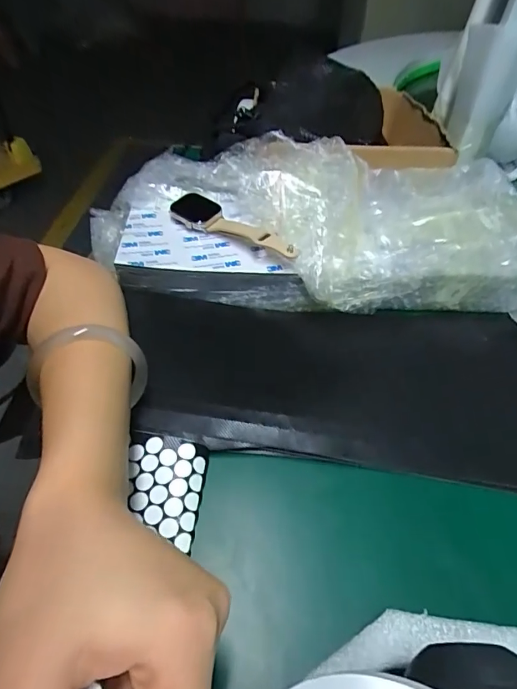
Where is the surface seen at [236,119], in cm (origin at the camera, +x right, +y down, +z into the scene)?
(-2.2, -21.8, 40.2)

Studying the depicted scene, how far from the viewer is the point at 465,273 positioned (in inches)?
12.95

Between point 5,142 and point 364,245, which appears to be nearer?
point 364,245

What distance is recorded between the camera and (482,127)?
18.36 inches

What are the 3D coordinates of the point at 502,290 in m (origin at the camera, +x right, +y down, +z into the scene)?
(0.201, -0.044, 0.342)

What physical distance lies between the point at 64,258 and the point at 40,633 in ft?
0.783

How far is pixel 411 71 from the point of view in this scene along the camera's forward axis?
99.4 centimetres

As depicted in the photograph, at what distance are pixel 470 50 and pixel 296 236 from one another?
32.0cm

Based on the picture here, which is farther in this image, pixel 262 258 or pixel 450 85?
pixel 450 85

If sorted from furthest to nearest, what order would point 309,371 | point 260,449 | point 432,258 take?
point 309,371, point 432,258, point 260,449

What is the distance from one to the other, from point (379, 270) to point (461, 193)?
0.425 feet

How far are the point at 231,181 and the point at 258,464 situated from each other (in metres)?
0.256

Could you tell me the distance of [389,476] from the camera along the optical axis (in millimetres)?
259

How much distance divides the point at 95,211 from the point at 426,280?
0.300m

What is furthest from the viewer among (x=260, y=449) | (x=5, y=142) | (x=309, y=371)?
(x=5, y=142)

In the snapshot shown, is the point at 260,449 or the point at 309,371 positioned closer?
the point at 260,449

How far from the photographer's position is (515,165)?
1.915ft

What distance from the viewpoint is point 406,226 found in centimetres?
36.1

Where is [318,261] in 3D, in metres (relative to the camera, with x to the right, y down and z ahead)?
(0.046, -0.064, 0.318)

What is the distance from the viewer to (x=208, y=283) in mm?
336

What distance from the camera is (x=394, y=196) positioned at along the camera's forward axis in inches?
15.11

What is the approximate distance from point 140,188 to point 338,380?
247mm

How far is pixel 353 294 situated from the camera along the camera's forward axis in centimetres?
31.2
